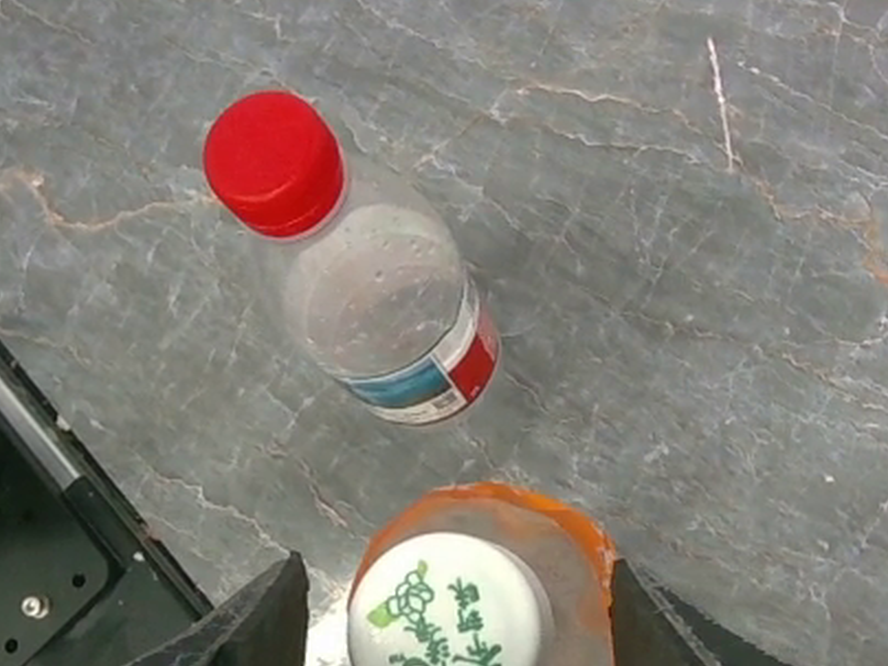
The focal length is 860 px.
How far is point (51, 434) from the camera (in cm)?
39.3
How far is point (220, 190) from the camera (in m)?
0.204
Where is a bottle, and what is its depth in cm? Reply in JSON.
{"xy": [379, 300], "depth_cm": 25.2}
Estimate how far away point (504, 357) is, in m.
0.368
